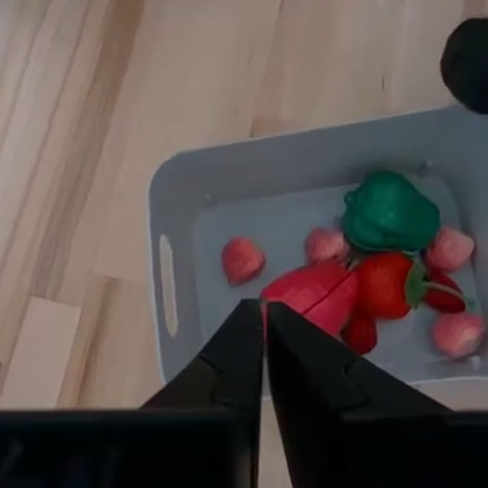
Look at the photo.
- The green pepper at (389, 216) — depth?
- ~25.5 centimetres
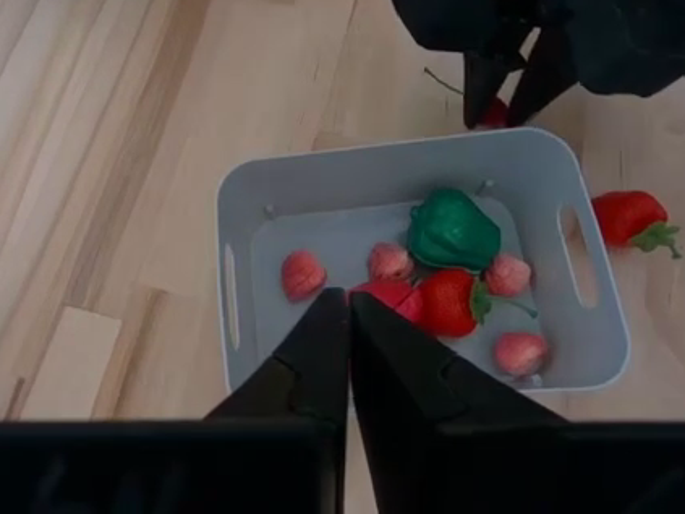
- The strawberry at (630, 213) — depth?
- ~32.0 centimetres
